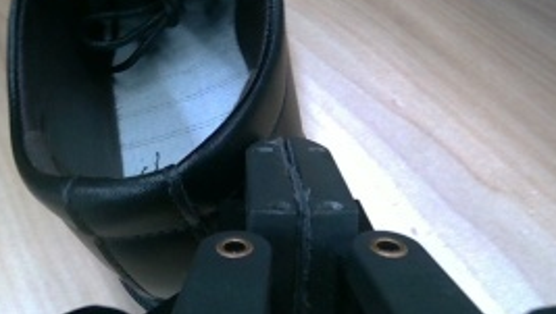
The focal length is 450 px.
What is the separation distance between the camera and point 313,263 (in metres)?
0.080

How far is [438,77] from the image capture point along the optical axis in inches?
7.75

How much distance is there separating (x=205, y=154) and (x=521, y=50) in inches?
6.33

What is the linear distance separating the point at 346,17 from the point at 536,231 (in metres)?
0.121

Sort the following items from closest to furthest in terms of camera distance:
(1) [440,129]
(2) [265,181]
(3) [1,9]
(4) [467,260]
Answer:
(2) [265,181] → (4) [467,260] → (1) [440,129] → (3) [1,9]

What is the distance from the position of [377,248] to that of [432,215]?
10.9cm

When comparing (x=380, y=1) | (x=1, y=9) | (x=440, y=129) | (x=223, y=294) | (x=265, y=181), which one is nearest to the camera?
(x=223, y=294)

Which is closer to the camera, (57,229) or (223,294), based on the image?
(223,294)

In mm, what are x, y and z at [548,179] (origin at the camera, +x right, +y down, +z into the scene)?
(99, 8, 173)

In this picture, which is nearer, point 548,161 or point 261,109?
point 261,109

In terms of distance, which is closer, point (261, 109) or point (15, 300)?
point (261, 109)

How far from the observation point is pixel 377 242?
2.95 inches

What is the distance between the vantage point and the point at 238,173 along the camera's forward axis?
0.348 ft

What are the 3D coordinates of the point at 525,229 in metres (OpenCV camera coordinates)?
(0.088, 0.026, 0.168)

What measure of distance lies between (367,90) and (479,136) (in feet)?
0.159

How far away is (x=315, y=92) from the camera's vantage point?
0.203 metres

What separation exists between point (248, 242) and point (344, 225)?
0.69 inches

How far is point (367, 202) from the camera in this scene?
180 millimetres

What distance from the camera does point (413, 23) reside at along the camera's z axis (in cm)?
20.9

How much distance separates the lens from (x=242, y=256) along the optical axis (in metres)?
0.070

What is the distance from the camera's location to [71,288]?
0.184 metres

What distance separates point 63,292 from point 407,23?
0.627 feet

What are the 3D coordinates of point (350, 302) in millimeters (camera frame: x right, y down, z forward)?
(12, 24, 75)
